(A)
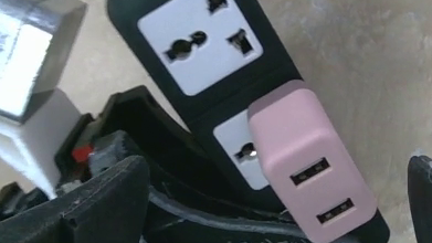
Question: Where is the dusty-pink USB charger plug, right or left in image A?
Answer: right

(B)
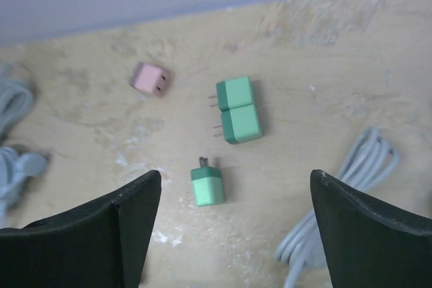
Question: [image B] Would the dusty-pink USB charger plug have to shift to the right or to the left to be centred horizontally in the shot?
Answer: right

